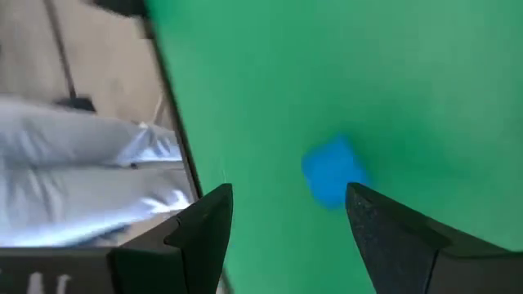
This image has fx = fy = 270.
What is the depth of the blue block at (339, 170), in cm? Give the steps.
Real size ≈ 3.5 cm
Opposite edges: (310, 187), (357, 161)
Size in the image = √((357 − 310)² + (187 − 161)²) = 54 px
Distance from the camera = focal length × real size ÷ size in the image = 270 × 3.5 ÷ 54 = 17.5 cm
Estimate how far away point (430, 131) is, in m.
0.155
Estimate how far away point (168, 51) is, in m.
0.244
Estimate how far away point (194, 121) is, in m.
0.237
